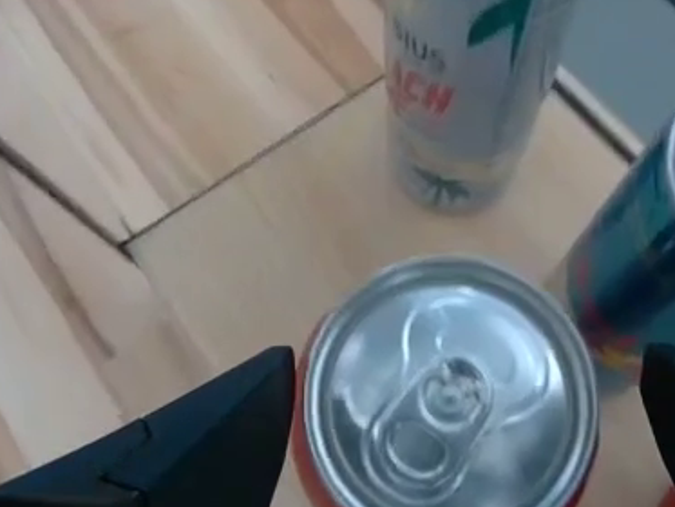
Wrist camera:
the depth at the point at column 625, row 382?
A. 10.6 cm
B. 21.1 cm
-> B
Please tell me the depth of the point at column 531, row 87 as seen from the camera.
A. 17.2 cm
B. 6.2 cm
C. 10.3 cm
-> A
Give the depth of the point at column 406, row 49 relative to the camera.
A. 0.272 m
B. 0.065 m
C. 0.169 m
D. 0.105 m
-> C
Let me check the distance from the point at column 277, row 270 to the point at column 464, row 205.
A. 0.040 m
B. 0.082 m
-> B
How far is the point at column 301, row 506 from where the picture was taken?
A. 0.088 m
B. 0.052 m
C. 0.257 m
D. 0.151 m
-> C
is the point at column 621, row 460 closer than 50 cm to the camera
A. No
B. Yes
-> B
